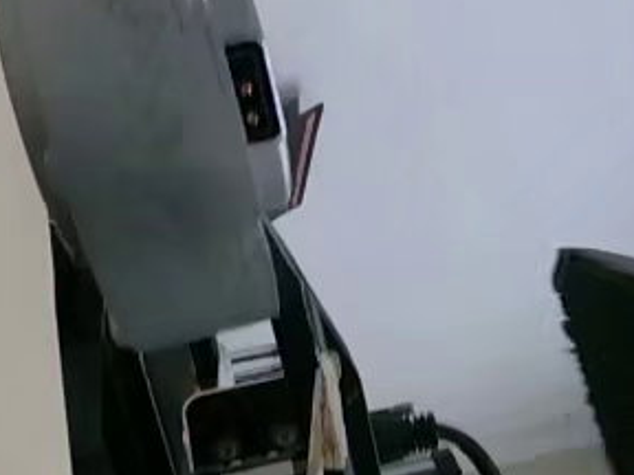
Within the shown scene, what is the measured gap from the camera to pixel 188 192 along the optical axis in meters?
0.100

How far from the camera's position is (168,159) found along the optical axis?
98 mm

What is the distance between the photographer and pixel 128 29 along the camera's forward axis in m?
0.094

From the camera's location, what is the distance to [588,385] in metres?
0.107

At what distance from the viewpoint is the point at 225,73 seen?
0.097 m

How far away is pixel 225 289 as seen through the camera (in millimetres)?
104

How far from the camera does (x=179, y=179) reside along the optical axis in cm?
9.9

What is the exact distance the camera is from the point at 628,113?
0.929m

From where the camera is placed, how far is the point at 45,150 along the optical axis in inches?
3.74
